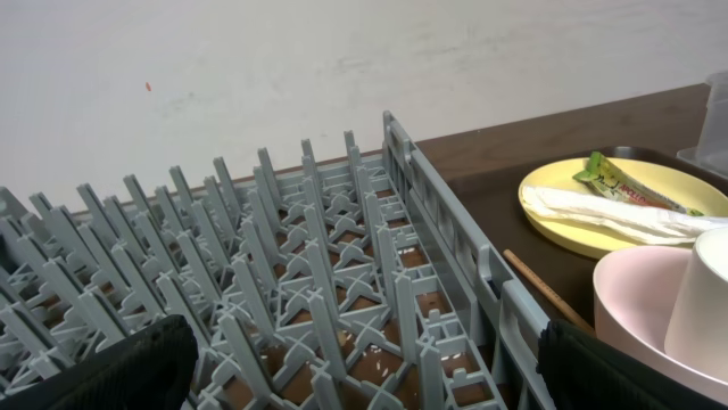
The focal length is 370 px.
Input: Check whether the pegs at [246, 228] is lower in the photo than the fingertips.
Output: No.
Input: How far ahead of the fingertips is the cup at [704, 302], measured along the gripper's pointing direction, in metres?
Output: 0.083 m.
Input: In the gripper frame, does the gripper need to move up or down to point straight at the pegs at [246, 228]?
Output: Down.
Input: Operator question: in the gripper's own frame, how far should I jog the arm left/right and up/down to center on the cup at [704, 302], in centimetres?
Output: 18.2 cm to the right and 6.1 cm down.
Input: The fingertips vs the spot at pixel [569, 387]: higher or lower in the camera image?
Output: Higher.
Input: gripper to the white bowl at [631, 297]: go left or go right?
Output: Right.
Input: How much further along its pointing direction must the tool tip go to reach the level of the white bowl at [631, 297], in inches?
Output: 5.6 in.
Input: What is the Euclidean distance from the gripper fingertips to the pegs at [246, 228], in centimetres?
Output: 24.3 cm.
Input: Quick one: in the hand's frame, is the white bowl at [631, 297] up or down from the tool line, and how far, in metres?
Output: 0.108 m down.
